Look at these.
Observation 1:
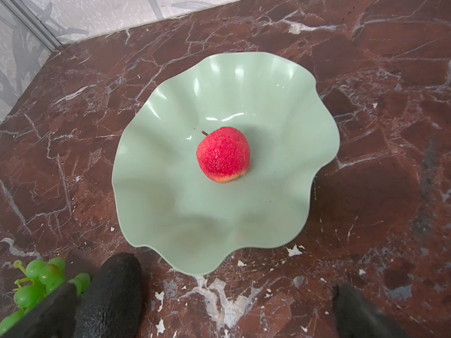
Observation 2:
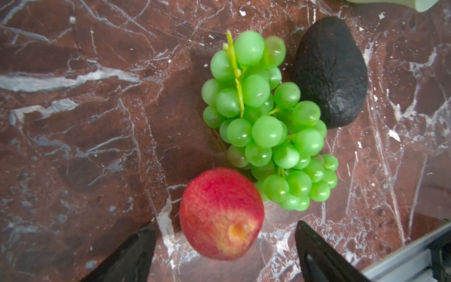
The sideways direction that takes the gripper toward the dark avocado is right.
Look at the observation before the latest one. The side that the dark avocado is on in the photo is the left.
